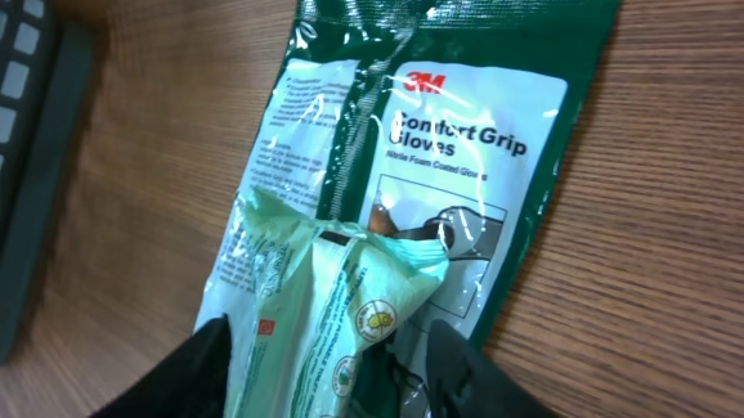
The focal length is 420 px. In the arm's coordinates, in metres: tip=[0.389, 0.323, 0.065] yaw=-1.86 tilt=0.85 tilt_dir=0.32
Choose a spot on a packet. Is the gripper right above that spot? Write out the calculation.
Packet: at (425, 104)
Going straight down, the gripper lands at: (387, 328)
Gap right in the image ≈ 0.005 m
Gap up in the image ≈ 0.078 m
Image right, in the arm's axes = (cos(yaw), sin(yaw)) = (cos(-1.86), sin(-1.86)) = (-0.285, -0.958)
Image up, in the arm's axes = (-sin(yaw), cos(yaw)) = (0.958, -0.285)
Move = gap right × image right + gap up × image up = 0.005 × (-0.285, -0.958) + 0.078 × (0.958, -0.285) = (0.073, -0.027) m
Goal = tip + move = (0.389, 0.323) + (0.073, -0.027) = (0.462, 0.296) m
Length of the move = √(0.073² + (-0.027)²) = 0.078 m
Lined up (within 0.02 m)? 0.078 ≥ 0.02, so no
